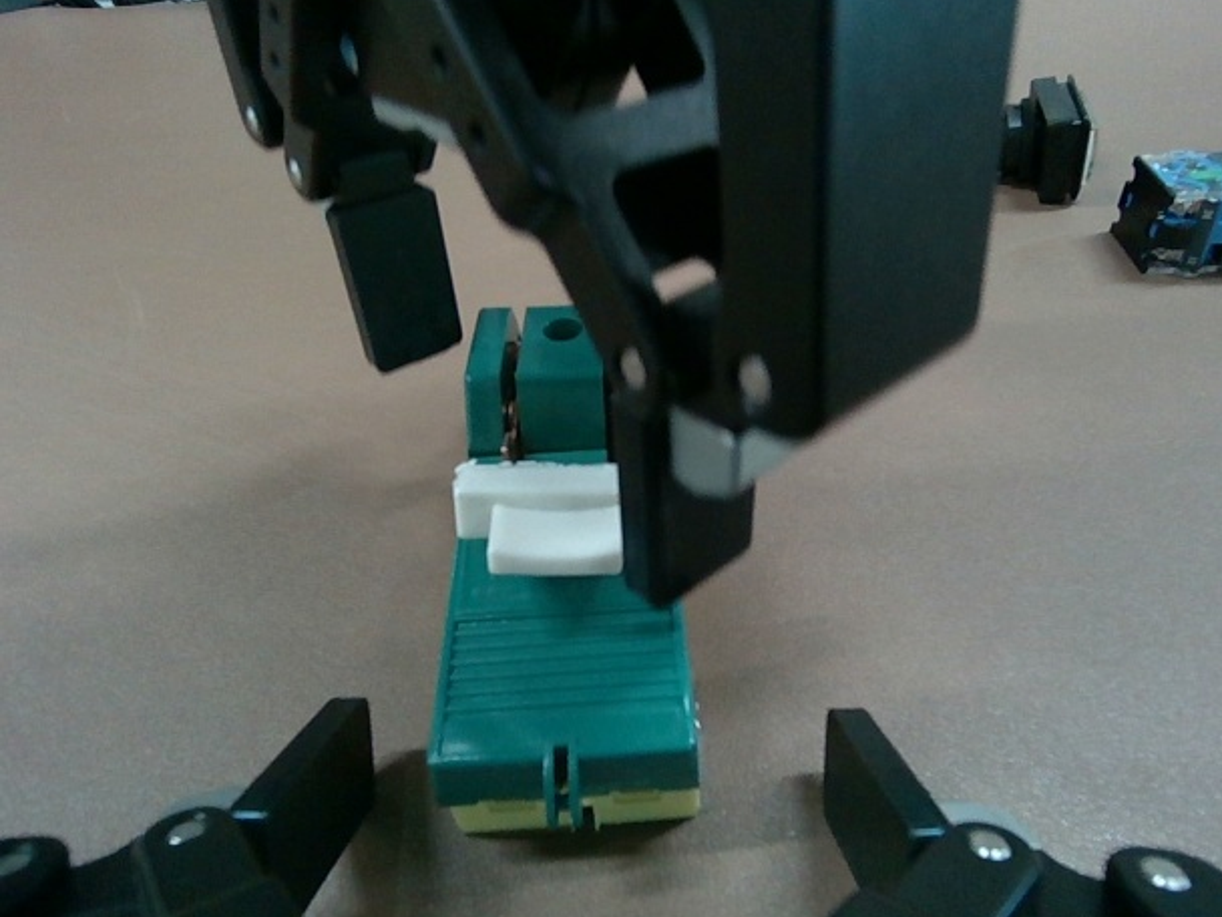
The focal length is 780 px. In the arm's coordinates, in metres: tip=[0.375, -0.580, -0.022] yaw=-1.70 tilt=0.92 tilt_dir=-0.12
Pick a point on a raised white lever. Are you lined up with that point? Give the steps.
Raised white lever: pixel (545, 523)
Going straight down, the gripper lands at: (600, 747)
Error right in the picture ≈ -0.006 m
Error up in the picture ≈ 0.011 m
Picture right, in the arm's axes = (cos(yaw), sin(yaw)) = (cos(-1.70), sin(-1.70)) = (-0.129, -0.992)
Picture up, in the arm's axes = (-sin(yaw), cos(yaw)) = (0.992, -0.129)
Move = error right × picture right + error up × picture up = -0.006 × (-0.129, -0.992) + 0.011 × (0.992, -0.129) = (0.012, 0.005) m
Target = tip + move = (0.375, -0.580) + (0.012, 0.005) = (0.387, -0.575) m
Distance to move = √(0.012² + 0.005²) = 0.013 m
Lined up (within 0.02 m)? 0.013 < 0.02, so yes
